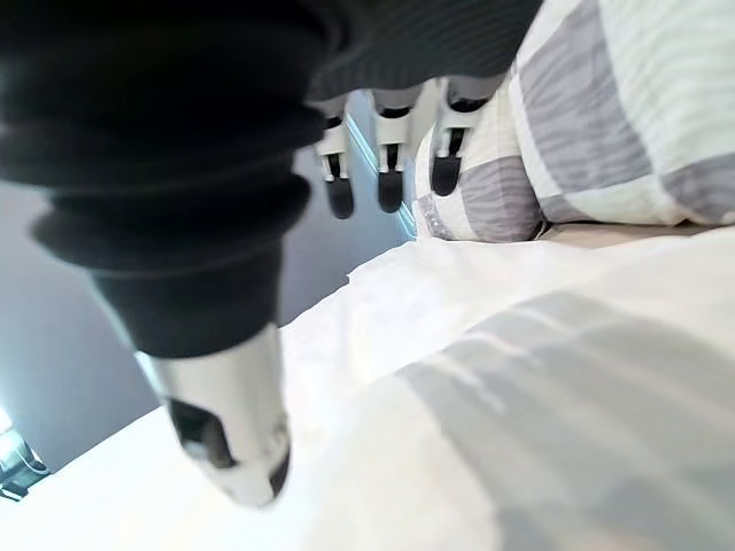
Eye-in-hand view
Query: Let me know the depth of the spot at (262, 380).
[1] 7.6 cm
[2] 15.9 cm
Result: 1
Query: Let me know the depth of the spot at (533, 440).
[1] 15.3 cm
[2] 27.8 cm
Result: 1
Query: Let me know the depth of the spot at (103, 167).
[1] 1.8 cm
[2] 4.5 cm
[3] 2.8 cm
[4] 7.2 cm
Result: 2
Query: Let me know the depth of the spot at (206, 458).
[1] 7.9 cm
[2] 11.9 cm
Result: 1
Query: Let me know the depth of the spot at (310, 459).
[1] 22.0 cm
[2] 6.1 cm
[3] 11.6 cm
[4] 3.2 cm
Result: 1
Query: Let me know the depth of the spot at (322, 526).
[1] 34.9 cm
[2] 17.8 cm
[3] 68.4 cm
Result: 2
